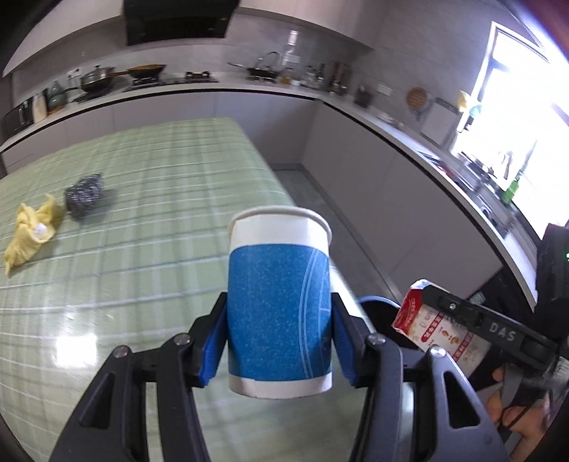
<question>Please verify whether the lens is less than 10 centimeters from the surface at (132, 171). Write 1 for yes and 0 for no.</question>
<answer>0</answer>
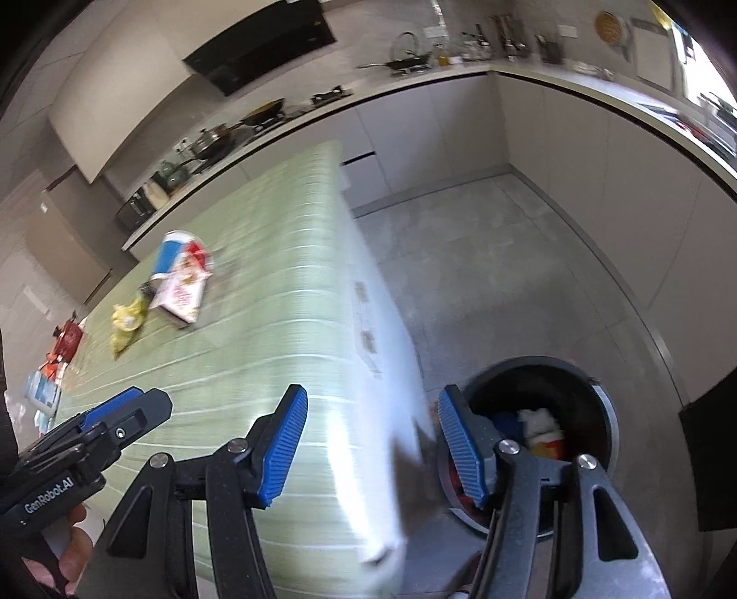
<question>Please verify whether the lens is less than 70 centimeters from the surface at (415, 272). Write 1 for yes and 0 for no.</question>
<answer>0</answer>
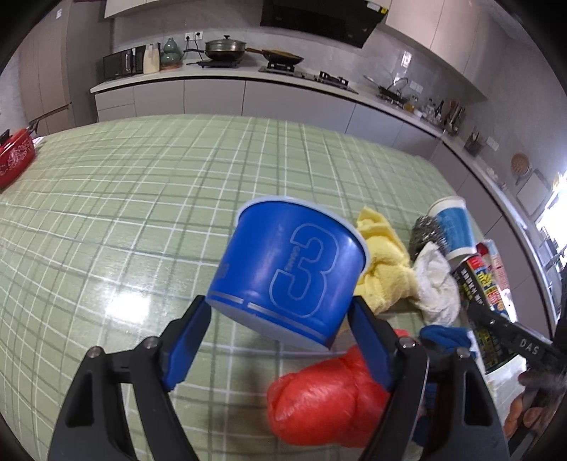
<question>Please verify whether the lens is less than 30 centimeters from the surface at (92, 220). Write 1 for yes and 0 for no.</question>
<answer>1</answer>
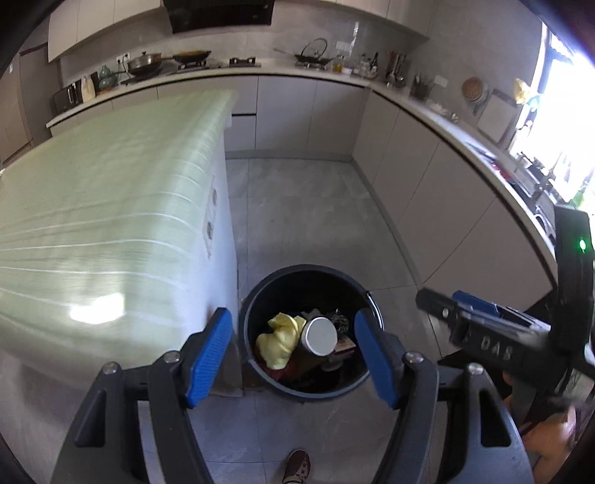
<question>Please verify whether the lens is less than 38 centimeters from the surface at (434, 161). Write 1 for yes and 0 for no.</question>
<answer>0</answer>
